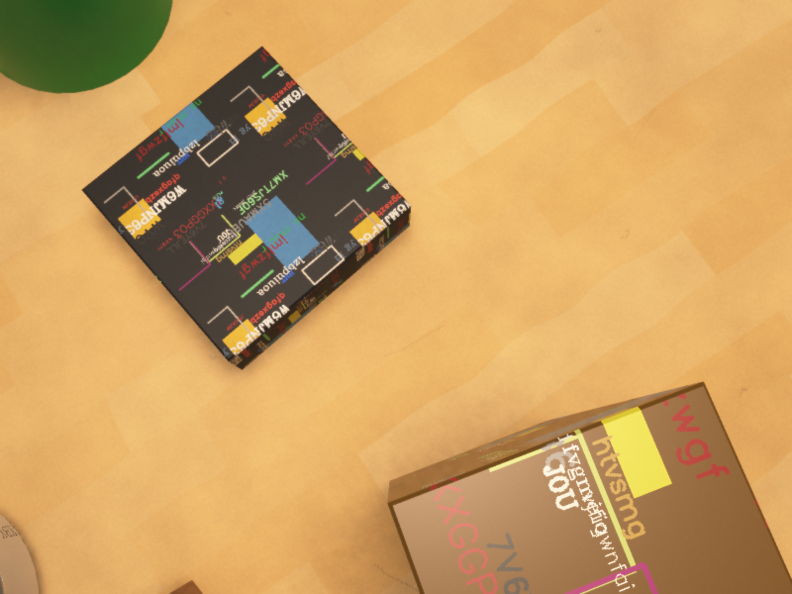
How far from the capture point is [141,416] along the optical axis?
311mm

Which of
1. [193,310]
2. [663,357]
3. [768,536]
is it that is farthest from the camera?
[663,357]

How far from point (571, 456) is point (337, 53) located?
23.6 centimetres

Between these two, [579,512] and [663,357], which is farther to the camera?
[663,357]

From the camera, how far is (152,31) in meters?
0.333

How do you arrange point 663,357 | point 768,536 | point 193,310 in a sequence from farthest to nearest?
point 663,357 → point 193,310 → point 768,536

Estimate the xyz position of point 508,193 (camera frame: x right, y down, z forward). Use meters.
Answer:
(0.045, -0.041, 0.329)

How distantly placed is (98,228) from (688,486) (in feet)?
0.829

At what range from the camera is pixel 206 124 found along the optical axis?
0.304 meters

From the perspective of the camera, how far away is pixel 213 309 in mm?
291

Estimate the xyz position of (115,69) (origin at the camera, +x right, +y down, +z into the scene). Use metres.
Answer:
(-0.113, -0.092, 0.331)

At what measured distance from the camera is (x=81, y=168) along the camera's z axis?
1.083 feet

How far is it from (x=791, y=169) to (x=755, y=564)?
9.03 inches

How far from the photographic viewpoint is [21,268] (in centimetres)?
32.2

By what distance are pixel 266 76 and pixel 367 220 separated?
0.068 m

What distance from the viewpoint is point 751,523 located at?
0.490ft

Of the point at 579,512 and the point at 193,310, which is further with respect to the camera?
the point at 193,310

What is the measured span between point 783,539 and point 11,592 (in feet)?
0.897

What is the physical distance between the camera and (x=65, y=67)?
12.46 inches

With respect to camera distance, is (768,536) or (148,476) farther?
(148,476)

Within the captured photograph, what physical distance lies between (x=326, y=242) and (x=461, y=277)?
0.059m

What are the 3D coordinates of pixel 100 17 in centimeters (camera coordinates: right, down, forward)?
(-10.8, -10.2, 29.9)

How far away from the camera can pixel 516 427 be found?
311mm
